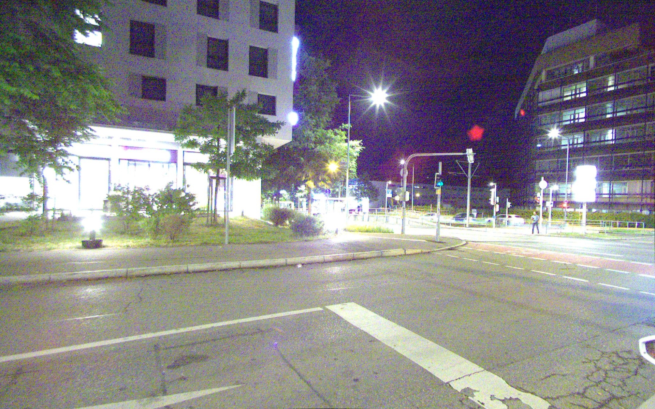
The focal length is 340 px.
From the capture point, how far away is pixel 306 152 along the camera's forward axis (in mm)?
31516

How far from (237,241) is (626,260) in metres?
11.5

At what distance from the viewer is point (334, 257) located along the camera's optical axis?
8.89 meters

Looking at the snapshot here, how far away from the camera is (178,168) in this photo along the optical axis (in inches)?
766

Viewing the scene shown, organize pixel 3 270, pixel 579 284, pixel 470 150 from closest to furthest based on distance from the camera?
pixel 3 270 < pixel 579 284 < pixel 470 150

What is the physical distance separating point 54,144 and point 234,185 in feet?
35.6

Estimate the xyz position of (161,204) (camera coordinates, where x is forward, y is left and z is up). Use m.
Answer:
(11.52, 5.78, 0.08)

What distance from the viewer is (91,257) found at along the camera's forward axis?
22.3ft

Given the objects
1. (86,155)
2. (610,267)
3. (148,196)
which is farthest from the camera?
(86,155)

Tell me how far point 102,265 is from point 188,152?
48.6ft

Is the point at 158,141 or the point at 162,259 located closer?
the point at 162,259

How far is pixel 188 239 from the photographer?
9593 mm

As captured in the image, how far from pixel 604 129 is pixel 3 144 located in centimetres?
6728

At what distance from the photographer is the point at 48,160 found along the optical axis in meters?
8.63

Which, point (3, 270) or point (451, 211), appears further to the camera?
point (451, 211)

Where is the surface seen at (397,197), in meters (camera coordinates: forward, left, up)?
(22.54, -4.57, 0.64)

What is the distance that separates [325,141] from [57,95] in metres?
22.3

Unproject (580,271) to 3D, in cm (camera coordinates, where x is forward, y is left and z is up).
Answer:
(799, -595, -147)

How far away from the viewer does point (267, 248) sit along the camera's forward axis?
8.99 meters

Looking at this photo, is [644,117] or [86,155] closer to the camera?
[86,155]

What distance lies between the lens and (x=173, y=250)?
802 cm

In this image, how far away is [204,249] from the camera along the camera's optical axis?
8.35 meters

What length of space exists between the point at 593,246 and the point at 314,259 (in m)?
12.7
